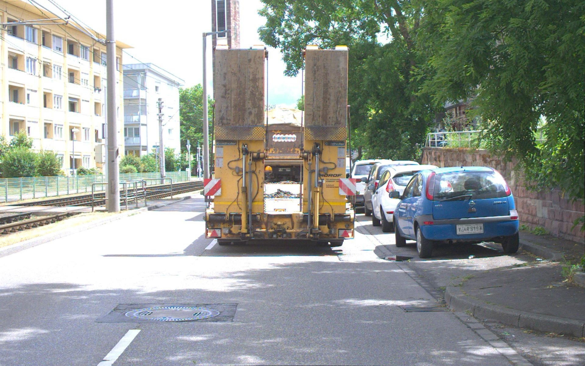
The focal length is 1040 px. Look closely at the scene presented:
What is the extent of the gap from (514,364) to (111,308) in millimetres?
4765

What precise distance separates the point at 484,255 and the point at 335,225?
2.51 meters

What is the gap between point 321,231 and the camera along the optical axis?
17170 millimetres

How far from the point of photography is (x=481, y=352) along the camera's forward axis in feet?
28.0

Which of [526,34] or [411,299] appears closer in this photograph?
[526,34]

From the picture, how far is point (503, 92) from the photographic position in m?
9.87

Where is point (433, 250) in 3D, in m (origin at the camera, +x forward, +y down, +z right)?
(16.64, 1.13, 2.28)

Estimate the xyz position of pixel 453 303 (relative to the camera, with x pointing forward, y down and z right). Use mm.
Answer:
(11438, 1344, 1783)

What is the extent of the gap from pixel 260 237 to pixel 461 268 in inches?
142

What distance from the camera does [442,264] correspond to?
16.0 meters

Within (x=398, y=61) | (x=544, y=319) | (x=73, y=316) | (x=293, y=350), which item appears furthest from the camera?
(x=398, y=61)

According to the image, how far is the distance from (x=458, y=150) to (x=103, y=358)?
22102 millimetres

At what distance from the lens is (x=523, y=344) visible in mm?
8877

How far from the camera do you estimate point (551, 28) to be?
9279mm

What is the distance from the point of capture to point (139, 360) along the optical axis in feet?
27.2

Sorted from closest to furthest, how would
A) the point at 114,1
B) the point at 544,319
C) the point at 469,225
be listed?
the point at 544,319
the point at 469,225
the point at 114,1

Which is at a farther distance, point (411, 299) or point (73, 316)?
point (411, 299)

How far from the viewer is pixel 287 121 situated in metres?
28.4

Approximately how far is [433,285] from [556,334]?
14.1 ft

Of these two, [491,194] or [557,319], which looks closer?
[557,319]

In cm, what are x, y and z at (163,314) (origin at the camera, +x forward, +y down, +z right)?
(1072, 138, -130)

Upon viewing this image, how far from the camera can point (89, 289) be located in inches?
502

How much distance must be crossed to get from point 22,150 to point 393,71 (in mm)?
34377
